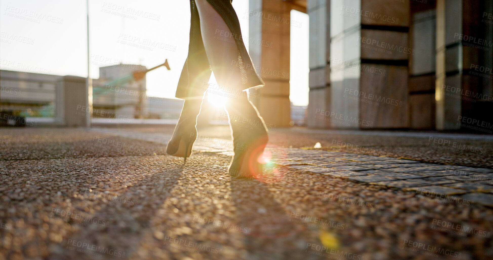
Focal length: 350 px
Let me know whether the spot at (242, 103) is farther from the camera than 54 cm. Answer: Yep
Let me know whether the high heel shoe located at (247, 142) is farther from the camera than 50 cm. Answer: Yep
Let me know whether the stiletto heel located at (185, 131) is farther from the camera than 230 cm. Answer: Nope
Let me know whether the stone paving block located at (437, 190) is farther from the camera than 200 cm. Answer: Nope
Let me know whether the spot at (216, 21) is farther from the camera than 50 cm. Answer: Yep
